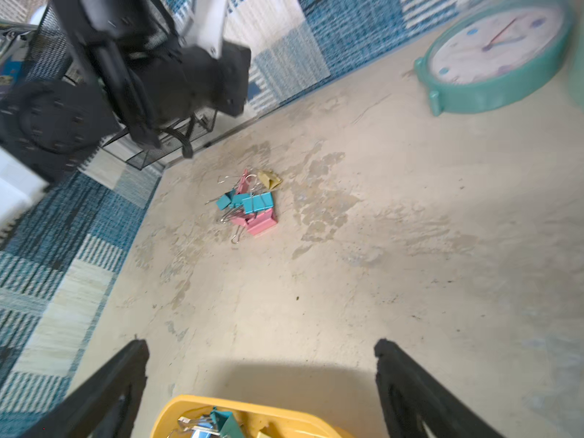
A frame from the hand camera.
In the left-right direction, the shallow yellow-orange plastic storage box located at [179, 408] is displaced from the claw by 9.5 centimeters to the left.
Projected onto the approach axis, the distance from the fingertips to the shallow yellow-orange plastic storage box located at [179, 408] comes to 9.7 centimeters.
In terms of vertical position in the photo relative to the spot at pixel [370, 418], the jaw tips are further up.
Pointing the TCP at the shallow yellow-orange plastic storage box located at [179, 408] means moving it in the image down.
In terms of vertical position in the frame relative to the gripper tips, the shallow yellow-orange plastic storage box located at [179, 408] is further down.
